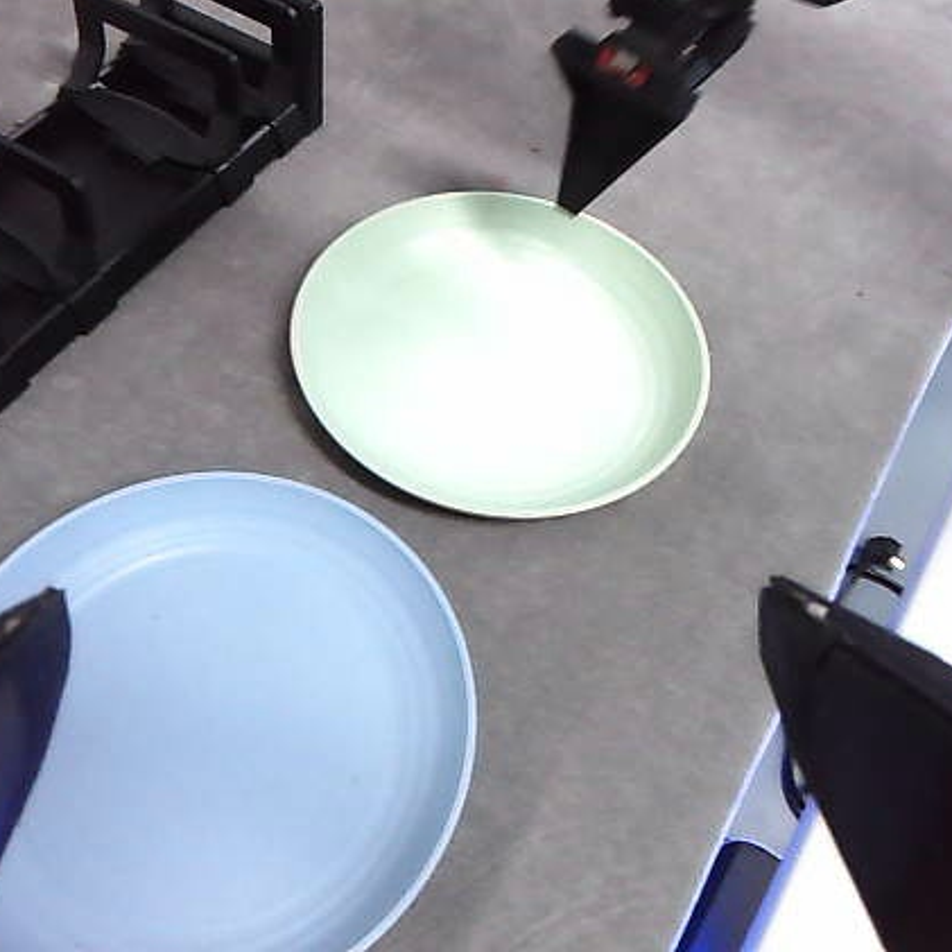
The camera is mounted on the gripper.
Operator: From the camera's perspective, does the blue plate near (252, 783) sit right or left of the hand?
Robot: Left.
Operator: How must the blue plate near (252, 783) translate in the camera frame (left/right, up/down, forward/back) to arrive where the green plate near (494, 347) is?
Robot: Right: 0.100 m; up: 0.170 m; forward: 0.131 m.
